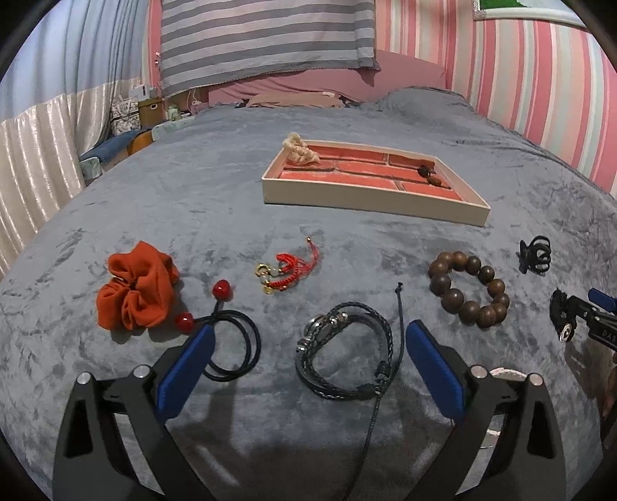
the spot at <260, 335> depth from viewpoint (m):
0.160
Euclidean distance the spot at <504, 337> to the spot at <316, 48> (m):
1.980
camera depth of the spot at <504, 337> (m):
0.152
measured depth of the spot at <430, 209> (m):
0.282
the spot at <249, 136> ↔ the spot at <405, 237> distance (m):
0.588
